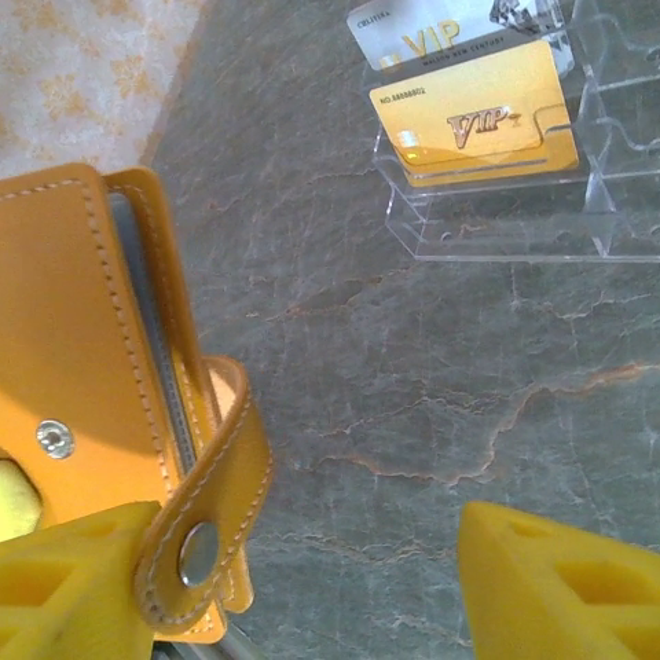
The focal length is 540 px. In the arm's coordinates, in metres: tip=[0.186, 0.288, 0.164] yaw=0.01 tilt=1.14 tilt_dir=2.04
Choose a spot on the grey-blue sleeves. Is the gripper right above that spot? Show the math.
Grey-blue sleeves: at (157, 344)
Spot straight below the gripper: (607, 568)
Offset right in the image ≈ -0.019 m
Offset up in the image ≈ 0.034 m
Image right, in the arm's axes = (cos(yaw), sin(yaw)) = (cos(0.01), sin(0.01)) = (1.000, 0.010)
Image up, in the arm's axes = (-sin(yaw), cos(yaw)) = (-0.010, 1.000)
Move = offset right × image right + offset up × image up = -0.019 × (1.000, 0.010) + 0.034 × (-0.010, 1.000) = (-0.019, 0.034) m
Target = tip + move = (0.186, 0.288) + (-0.019, 0.034) = (0.167, 0.322) m
Length of the move = √((-0.019)² + 0.034²) = 0.039 m
Lined up (within 0.02 m)? 0.039 ≥ 0.02, so no
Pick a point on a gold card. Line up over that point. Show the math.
Gold card: at (470, 117)
Spot straight below the gripper: (607, 568)
Offset right in the image ≈ 0.007 m (measured in the arm's xy plane; from this camera angle, the point appears left of the landing spot)
Offset up in the image ≈ 0.175 m
Image right, in the arm's axes = (cos(yaw), sin(yaw)) = (cos(0.01), sin(0.01)) = (1.000, 0.010)
Image up, in the arm's axes = (-sin(yaw), cos(yaw)) = (-0.010, 1.000)
Move = offset right × image right + offset up × image up = 0.007 × (1.000, 0.010) + 0.175 × (-0.010, 1.000) = (0.005, 0.175) m
Target = tip + move = (0.186, 0.288) + (0.005, 0.175) = (0.191, 0.463) m
Length of the move = √(0.005² + 0.175²) = 0.175 m
Already lined up (within 0.02 m)? 0.175 ≥ 0.02, so no
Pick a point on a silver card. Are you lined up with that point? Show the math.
Silver card: at (415, 35)
Spot straight below the gripper: (607, 568)
Offset right in the image ≈ 0.002 m
Offset up in the image ≈ 0.206 m
Image right, in the arm's axes = (cos(yaw), sin(yaw)) = (cos(0.01), sin(0.01)) = (1.000, 0.010)
Image up, in the arm's axes = (-sin(yaw), cos(yaw)) = (-0.010, 1.000)
Move = offset right × image right + offset up × image up = 0.002 × (1.000, 0.010) + 0.206 × (-0.010, 1.000) = (0.000, 0.206) m
Target = tip + move = (0.186, 0.288) + (0.000, 0.206) = (0.186, 0.494) m
Length of the move = √(0.000² + 0.206²) = 0.206 m
Lined up (within 0.02 m)? 0.206 ≥ 0.02, so no
